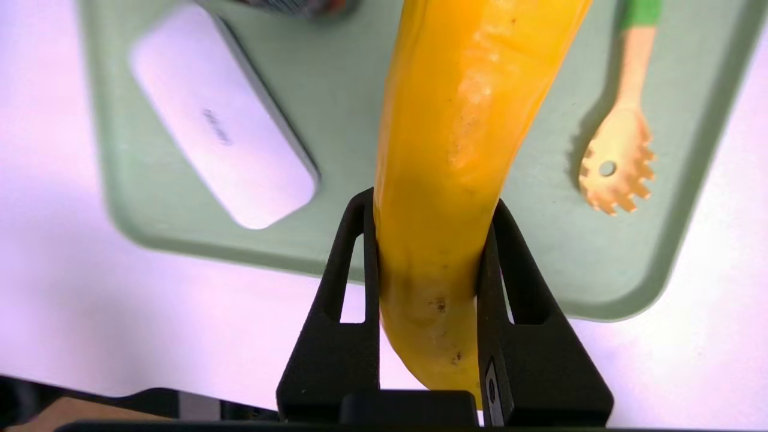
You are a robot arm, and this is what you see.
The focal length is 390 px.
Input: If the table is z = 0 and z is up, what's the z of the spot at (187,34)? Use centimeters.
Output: 2.8
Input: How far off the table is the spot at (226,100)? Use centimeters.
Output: 3.2
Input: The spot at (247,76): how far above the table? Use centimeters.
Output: 2.9
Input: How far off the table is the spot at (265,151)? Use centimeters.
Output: 3.1
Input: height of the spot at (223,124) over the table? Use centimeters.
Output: 3.3
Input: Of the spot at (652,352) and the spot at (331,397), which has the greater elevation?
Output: spot at (331,397)
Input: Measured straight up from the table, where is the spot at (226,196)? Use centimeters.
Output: 3.0
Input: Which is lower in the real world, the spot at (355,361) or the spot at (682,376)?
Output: spot at (682,376)
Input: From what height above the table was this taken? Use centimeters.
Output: 25.2
